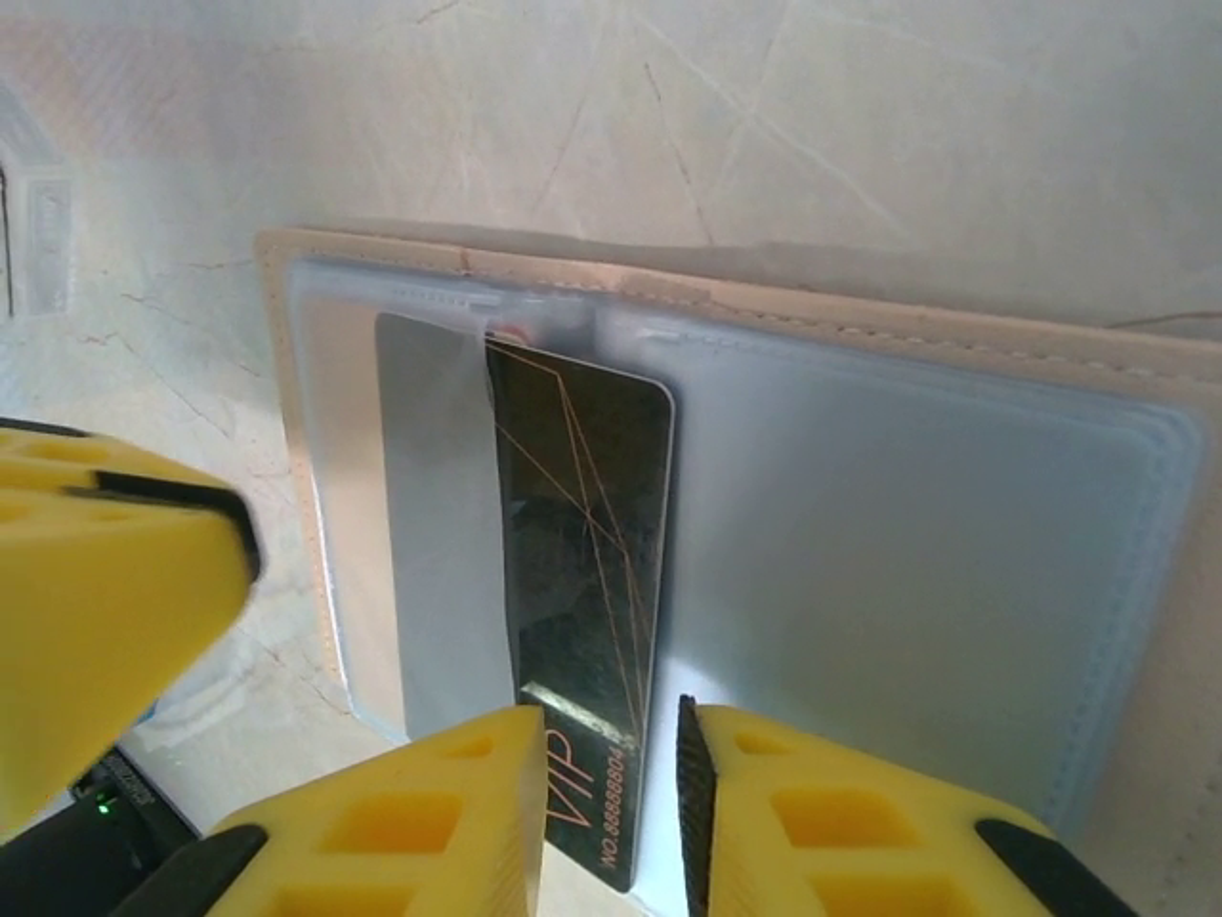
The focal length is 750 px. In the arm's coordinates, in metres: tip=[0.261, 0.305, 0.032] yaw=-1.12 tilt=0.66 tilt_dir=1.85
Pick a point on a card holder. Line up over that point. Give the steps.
Card holder: at (944, 520)
Spot straight below the gripper: (706, 658)
Error right in the image ≈ 0.029 m
Error up in the image ≈ 0.030 m
Image right, in the arm's axes = (cos(yaw), sin(yaw)) = (cos(-1.12), sin(-1.12)) = (0.436, -0.900)
Image up, in the arm's axes = (-sin(yaw), cos(yaw)) = (0.900, 0.436)
Move = error right × image right + error up × image up = 0.029 × (0.436, -0.900) + 0.030 × (0.900, 0.436) = (0.040, -0.013) m
Goal = tip + move = (0.261, 0.305) + (0.040, -0.013) = (0.301, 0.292) m
Distance to move = √(0.040² + (-0.013)²) = 0.042 m
Lined up already (within 0.02 m)? 0.042 ≥ 0.02, so no
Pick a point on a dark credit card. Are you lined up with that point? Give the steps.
Dark credit card: at (583, 430)
Spot straight below the gripper: (706, 658)
Error right in the image ≈ -0.017 m
Error up in the image ≈ 0.033 m
Image right, in the arm's axes = (cos(yaw), sin(yaw)) = (cos(-1.12), sin(-1.12)) = (0.436, -0.900)
Image up, in the arm's axes = (-sin(yaw), cos(yaw)) = (0.900, 0.436)
Move = error right × image right + error up × image up = -0.017 × (0.436, -0.900) + 0.033 × (0.900, 0.436) = (0.022, 0.030) m
Goal = tip + move = (0.261, 0.305) + (0.022, 0.030) = (0.283, 0.335) m
Distance to move = √(0.022² + 0.030²) = 0.037 m
Lined up (within 0.02 m)? 0.037 ≥ 0.02, so no
